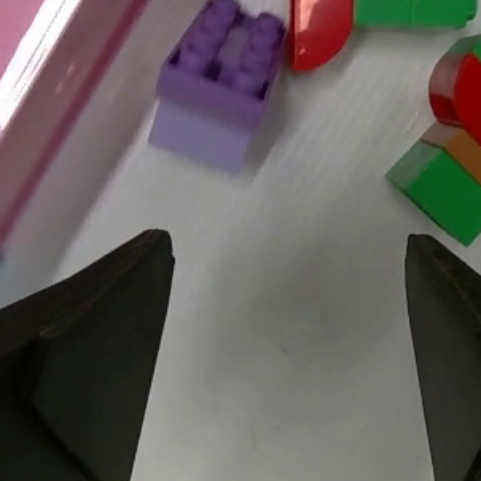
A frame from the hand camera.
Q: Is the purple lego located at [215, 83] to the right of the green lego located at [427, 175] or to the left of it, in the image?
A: left
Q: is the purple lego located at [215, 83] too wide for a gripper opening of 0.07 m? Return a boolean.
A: false
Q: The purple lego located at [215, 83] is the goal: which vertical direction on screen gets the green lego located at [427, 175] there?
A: up
